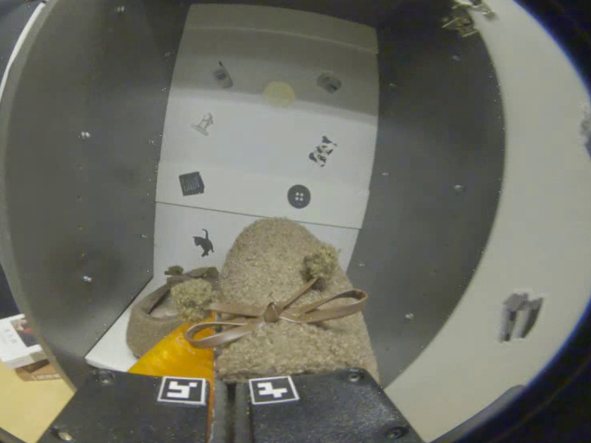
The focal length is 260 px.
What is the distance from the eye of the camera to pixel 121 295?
28.8cm

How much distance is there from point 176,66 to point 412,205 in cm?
43.3

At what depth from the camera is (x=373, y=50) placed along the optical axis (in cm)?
37.8

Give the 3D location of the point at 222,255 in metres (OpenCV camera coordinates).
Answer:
(-0.120, 0.066, 0.424)

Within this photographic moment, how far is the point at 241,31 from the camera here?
0.340 metres

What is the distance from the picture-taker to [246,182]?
15.82 inches

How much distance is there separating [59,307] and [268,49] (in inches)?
19.93

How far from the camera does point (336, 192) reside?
425 millimetres

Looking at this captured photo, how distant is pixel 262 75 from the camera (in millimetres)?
368

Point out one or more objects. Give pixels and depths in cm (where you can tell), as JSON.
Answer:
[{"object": "white back panel", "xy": [265, 145], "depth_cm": 39.4}, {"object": "fuzzy tan slipper", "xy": [281, 289]}, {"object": "open shoe cabinet", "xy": [80, 178], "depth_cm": 17.3}, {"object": "cabinet door", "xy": [547, 235]}, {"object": "small white box", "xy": [14, 340]}]

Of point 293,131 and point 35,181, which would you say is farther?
point 293,131

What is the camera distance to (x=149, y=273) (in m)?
0.395

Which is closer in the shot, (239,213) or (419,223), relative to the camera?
(419,223)

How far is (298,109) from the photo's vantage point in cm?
39.0

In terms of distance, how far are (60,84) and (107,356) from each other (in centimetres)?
32.1

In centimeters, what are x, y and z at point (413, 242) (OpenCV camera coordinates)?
(13.9, 2.8, 28.5)

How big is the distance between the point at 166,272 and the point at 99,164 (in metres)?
0.198

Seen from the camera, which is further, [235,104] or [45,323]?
[235,104]
